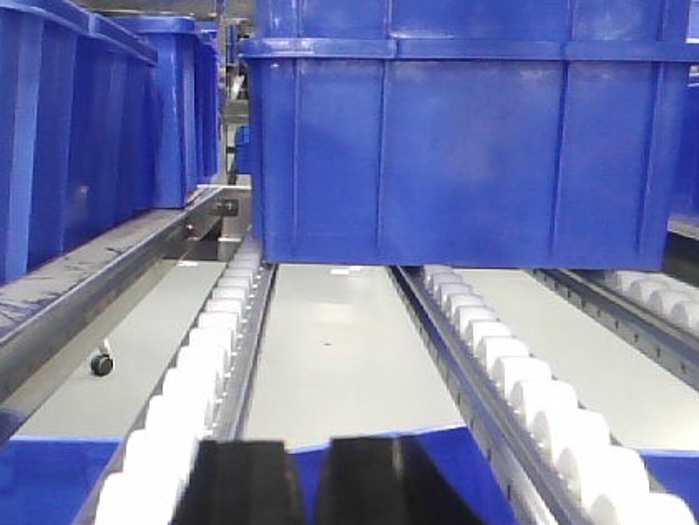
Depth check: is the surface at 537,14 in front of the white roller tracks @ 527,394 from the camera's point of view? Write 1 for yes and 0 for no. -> 0
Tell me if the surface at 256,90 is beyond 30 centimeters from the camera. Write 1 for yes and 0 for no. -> 1
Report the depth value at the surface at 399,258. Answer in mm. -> 664 millimeters
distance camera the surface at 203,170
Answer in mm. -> 1053 millimeters
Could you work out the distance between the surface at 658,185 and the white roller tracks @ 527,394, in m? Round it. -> 0.34 meters
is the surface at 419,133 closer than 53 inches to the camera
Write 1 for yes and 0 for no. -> 1
